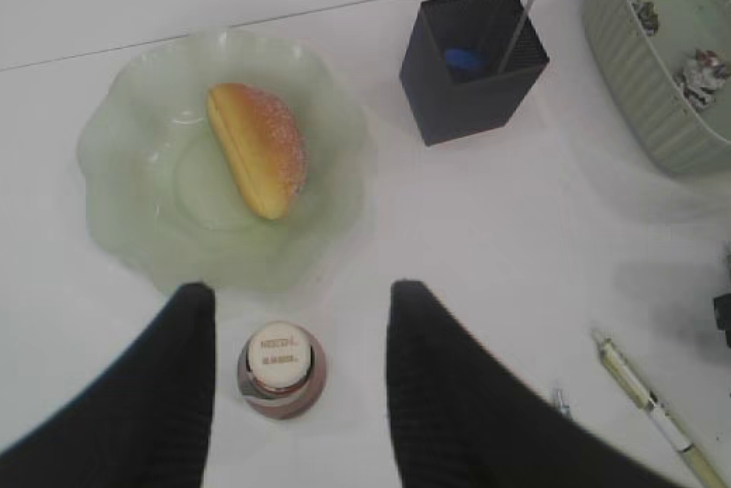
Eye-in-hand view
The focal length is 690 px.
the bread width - 57mm.
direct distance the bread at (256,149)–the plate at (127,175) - 106mm.
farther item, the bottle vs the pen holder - The pen holder.
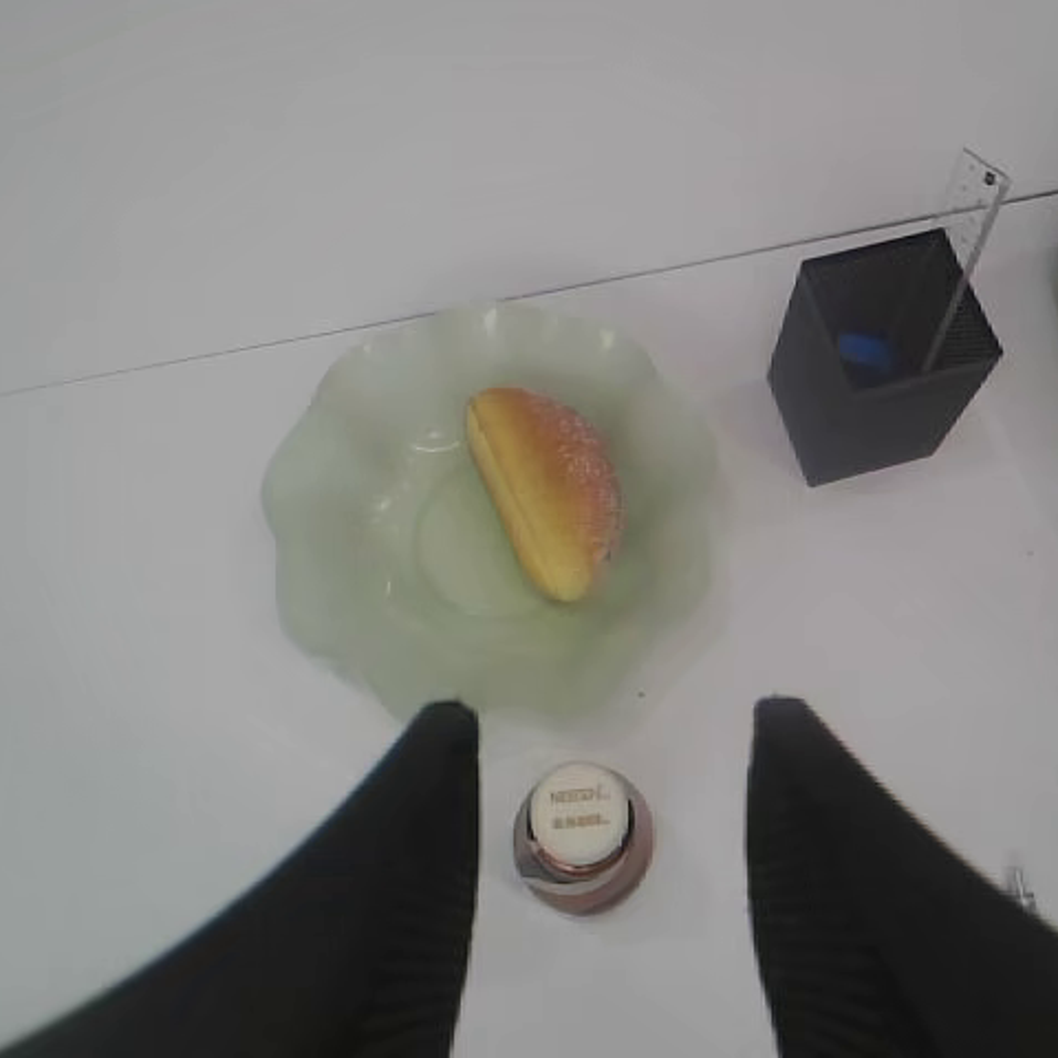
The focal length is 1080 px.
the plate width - 210mm.
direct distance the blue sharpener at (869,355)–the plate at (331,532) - 283mm.
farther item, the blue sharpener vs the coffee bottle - The blue sharpener.
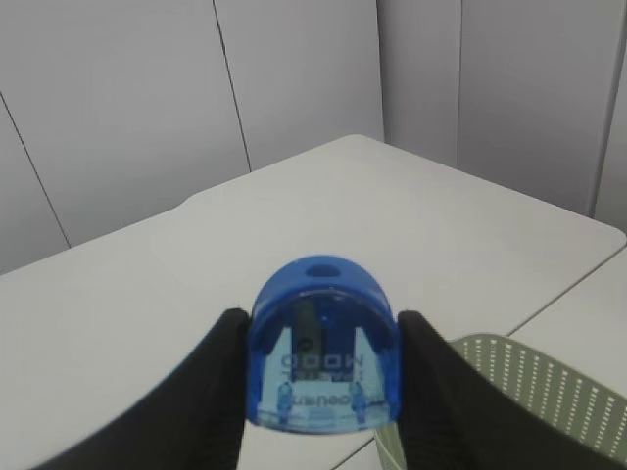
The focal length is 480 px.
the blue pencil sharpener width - 34mm.
